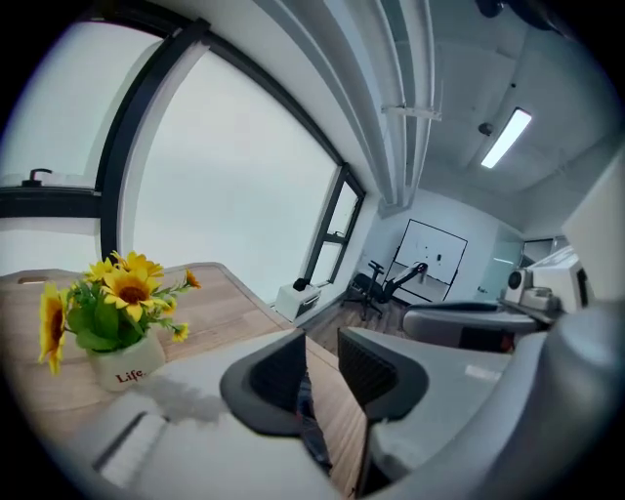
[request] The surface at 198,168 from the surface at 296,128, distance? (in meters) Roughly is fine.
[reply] 0.75
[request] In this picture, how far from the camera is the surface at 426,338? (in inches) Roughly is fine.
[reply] 4
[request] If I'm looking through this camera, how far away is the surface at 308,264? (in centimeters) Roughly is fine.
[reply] 168
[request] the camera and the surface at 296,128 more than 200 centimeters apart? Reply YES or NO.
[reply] NO
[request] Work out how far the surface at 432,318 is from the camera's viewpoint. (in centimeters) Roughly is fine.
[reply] 9
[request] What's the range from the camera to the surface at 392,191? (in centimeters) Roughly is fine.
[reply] 223
